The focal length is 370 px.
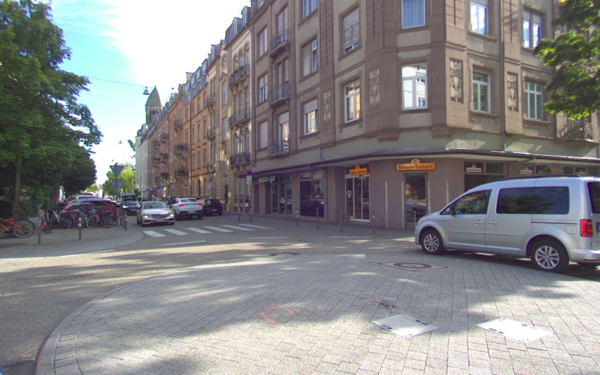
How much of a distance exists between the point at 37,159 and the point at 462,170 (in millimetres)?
18814

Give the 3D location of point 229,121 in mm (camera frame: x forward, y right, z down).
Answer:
(35218, -6734, -6142)

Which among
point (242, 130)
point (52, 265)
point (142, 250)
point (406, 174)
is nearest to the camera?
point (52, 265)

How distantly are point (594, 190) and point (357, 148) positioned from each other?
12.1 meters

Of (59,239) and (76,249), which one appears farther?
(59,239)

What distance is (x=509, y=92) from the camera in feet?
59.3

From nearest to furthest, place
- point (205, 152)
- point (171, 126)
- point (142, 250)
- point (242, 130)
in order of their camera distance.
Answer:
point (142, 250) < point (242, 130) < point (205, 152) < point (171, 126)

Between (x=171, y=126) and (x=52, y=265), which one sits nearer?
(x=52, y=265)

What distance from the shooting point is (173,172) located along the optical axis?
59642mm

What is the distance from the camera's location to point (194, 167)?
48866 mm

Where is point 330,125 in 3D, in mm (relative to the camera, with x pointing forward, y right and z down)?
(20184, 1666, -3253)

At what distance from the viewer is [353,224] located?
1792cm

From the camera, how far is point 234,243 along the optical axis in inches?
463

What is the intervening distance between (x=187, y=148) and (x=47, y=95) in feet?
123

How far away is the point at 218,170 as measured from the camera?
37892mm

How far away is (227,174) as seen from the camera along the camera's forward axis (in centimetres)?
3613

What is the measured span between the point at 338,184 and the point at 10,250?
46.7 feet

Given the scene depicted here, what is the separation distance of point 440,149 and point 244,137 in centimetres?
2041

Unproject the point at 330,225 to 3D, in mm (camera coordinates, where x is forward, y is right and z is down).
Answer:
(18004, 1444, 1774)

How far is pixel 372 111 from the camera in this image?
1722 centimetres

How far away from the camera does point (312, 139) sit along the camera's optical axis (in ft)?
72.7

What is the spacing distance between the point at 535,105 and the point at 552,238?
15.1 m

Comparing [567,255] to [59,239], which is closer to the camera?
[567,255]
